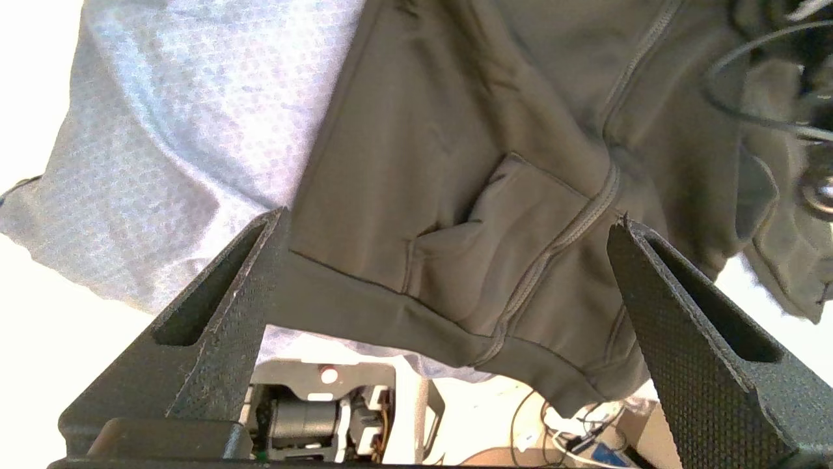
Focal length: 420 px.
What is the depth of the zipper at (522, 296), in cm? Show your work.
Actual size ≈ 22.6 cm
Endpoints: (470, 365), (619, 170)
Apparent size = √((619 − 470)² + (365 − 170)²) = 245 px
Distance from the camera = focal length × actual size / apparent size = 420 × 22.6 / 245 = 38.7 cm
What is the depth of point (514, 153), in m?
0.349
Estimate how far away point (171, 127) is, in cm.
27.6
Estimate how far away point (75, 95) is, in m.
0.277
